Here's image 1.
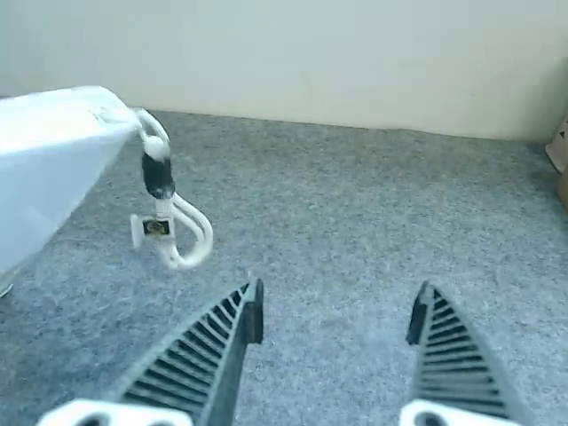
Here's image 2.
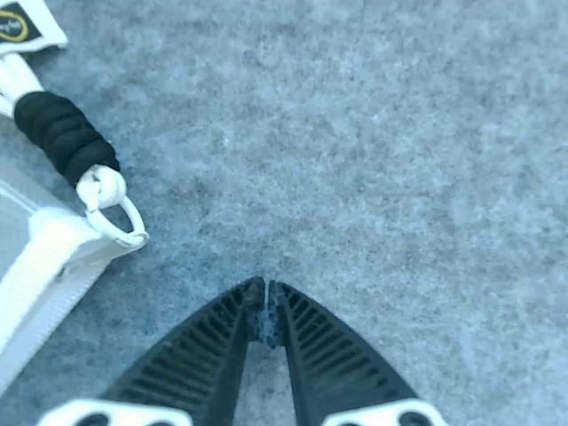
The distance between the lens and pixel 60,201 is 0.129m.
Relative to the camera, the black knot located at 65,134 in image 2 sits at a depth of 0.118m.
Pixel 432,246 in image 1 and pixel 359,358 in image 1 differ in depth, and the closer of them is pixel 359,358 in image 1.
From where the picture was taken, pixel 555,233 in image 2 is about 0.126m away.
